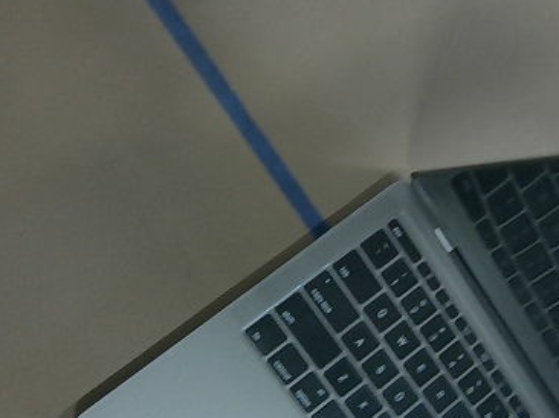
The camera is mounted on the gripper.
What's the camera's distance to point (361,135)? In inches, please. Maybe 15.0 in.
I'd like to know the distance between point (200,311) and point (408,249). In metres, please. I'd say 0.114 m.
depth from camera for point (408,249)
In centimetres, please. Roughly 37.9 cm from the viewpoint.
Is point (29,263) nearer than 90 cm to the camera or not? yes
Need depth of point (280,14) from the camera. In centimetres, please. Somewhere near 37.4 cm.
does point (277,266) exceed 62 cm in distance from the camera no
